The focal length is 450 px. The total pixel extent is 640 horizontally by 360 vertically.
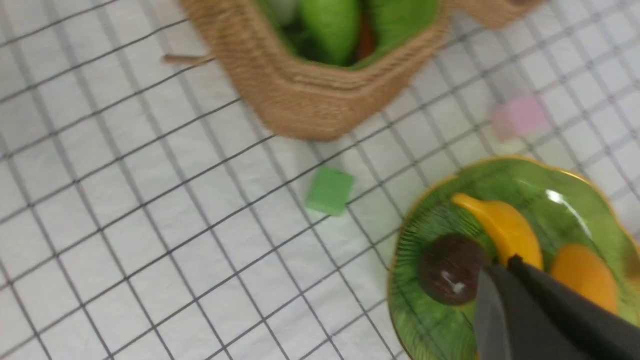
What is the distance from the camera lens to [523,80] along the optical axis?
0.529 m

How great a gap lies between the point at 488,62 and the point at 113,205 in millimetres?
436

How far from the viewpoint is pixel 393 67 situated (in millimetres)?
362

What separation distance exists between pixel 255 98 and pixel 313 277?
17.8 cm

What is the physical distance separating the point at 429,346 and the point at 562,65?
14.29 inches

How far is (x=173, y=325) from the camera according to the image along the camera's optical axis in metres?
0.417

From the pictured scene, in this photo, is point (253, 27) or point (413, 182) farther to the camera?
point (413, 182)

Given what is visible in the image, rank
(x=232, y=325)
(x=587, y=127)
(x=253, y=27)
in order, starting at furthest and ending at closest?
(x=587, y=127) > (x=232, y=325) > (x=253, y=27)

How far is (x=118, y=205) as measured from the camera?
0.443 metres

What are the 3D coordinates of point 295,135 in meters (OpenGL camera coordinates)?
(-0.033, 0.051, -0.440)

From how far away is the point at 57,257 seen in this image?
0.422 m

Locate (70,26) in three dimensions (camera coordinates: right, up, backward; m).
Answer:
(-0.279, 0.174, -0.490)

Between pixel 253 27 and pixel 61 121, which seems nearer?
pixel 253 27

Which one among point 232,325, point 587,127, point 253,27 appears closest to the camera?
point 253,27

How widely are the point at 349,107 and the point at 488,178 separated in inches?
7.51

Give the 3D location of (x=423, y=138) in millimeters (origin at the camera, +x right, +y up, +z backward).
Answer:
(103, 54, -496)

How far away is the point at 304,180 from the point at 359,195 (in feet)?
0.194

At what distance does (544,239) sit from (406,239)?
15.0cm

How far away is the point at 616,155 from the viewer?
51.6 cm

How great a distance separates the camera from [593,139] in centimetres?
51.8

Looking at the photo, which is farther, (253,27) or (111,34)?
(111,34)

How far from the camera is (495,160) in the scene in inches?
18.21

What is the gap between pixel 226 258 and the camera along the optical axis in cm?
43.8
